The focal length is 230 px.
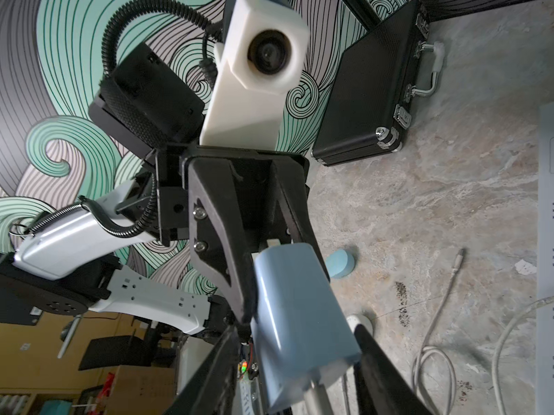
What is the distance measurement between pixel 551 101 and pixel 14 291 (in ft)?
2.332

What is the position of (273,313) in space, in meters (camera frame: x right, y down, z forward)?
(-0.001, 0.034, 0.080)

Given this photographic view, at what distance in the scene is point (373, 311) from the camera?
35.2 cm

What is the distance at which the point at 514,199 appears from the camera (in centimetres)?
25.9

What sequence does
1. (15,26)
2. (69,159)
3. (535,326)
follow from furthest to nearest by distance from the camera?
(69,159) → (15,26) → (535,326)

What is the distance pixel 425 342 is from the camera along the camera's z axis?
0.923ft

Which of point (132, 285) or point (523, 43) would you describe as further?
point (132, 285)

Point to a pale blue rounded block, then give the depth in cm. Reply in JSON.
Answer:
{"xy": [296, 309], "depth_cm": 7.9}

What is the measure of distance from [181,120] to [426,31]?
0.521 m

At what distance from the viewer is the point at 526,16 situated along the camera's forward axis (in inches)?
12.49

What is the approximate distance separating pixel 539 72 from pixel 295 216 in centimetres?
40.3

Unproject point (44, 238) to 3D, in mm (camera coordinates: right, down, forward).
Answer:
(-272, 34, 290)

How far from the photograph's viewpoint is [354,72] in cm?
53.8

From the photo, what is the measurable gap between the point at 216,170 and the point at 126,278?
1.328 feet

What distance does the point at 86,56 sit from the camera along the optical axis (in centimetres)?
53.1

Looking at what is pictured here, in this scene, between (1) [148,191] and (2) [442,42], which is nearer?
(1) [148,191]

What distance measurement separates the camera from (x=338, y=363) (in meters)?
0.073

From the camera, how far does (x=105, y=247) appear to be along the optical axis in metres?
0.308
